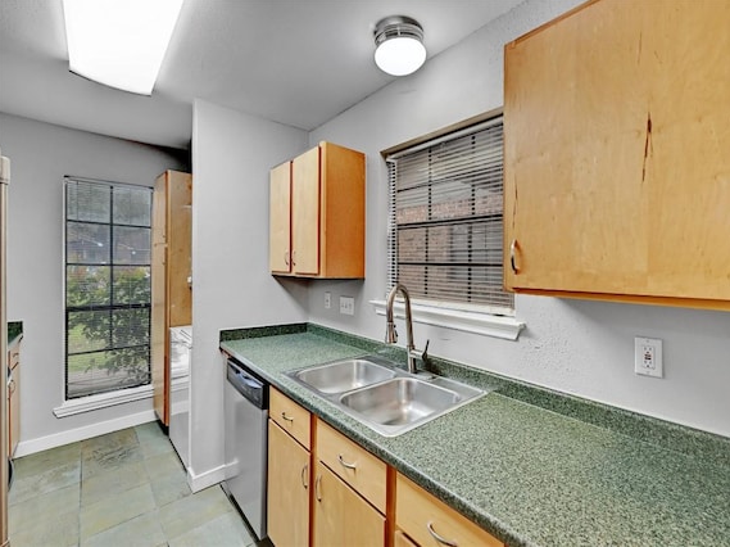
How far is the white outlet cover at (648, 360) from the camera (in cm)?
108.5
